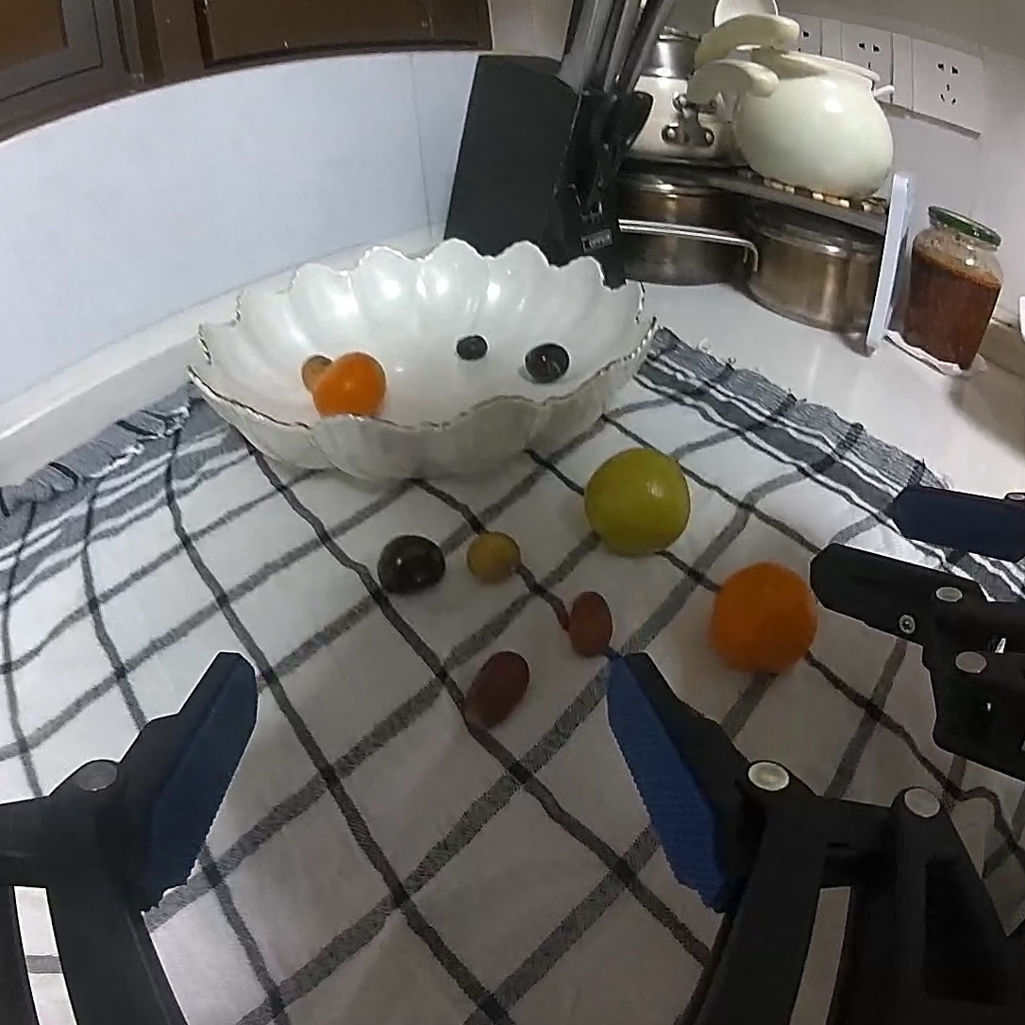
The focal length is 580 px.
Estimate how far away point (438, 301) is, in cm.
44.4
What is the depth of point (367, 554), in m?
0.278
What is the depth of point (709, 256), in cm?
50.9
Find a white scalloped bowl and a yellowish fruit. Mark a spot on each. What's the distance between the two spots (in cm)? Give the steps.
White scalloped bowl: at (419, 308), depth ≈ 44.6 cm
Yellowish fruit: at (639, 491), depth ≈ 23.6 cm
Gap across the image ≈ 18.2 cm
Depth gap = 44.6 − 23.6 = 21.0 cm
Distance = √(gap across the image² + depth gap²) = √(18.2² + 21.0²) = 27.8 cm
